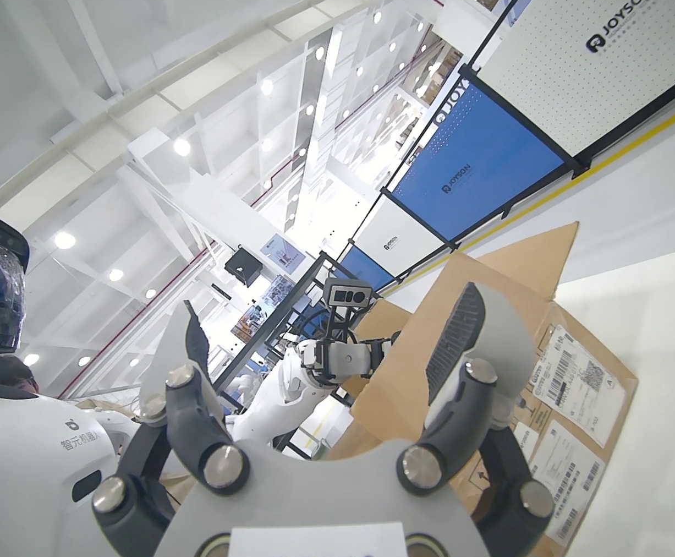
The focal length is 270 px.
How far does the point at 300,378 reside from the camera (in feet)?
1.393

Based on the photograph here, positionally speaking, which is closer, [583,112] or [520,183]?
[583,112]

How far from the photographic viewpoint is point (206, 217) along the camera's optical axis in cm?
366.6

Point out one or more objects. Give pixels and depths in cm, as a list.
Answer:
- labelled box wall [568, 380]: 29.6 cm

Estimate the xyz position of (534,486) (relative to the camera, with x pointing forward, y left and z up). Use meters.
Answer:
(0.065, -0.050, -0.053)

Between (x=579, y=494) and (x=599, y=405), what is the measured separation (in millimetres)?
100

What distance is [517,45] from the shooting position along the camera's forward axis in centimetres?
159.7

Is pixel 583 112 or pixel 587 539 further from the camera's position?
pixel 583 112

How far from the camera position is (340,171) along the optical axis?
20.149 feet

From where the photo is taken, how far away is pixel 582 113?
1.665 m

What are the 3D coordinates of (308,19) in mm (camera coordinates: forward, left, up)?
(3730, 450, 3892)

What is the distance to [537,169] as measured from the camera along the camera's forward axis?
2113 mm

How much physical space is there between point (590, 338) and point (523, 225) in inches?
90.89

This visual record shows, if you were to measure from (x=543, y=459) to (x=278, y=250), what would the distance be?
3689 millimetres

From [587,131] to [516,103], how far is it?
0.525m

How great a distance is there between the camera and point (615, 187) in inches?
58.53

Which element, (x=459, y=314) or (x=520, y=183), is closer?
(x=459, y=314)

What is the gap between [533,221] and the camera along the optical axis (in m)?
2.105
